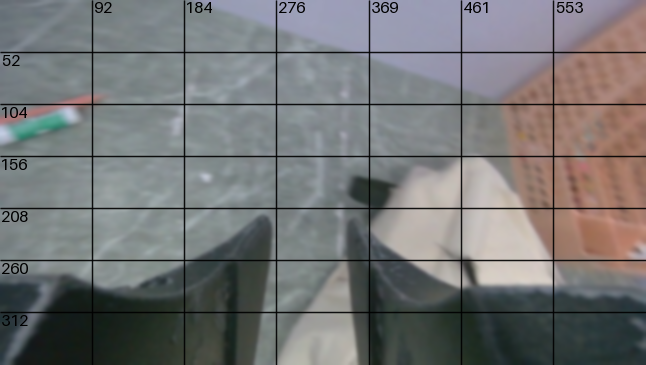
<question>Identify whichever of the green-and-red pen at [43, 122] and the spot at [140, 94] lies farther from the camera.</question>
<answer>spot at [140, 94]</answer>
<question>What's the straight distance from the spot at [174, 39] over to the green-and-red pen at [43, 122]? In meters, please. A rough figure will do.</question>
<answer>0.19</answer>
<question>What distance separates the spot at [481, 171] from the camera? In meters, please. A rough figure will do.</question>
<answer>0.38</answer>
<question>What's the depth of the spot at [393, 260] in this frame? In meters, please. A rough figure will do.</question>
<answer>0.09</answer>
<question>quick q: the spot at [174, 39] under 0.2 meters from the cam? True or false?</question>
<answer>False</answer>
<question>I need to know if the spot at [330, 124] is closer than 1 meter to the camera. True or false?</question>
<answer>True</answer>
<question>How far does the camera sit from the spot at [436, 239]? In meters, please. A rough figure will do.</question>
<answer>0.34</answer>
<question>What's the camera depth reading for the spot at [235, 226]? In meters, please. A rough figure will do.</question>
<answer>0.39</answer>
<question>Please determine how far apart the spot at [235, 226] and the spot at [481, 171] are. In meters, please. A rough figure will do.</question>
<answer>0.29</answer>
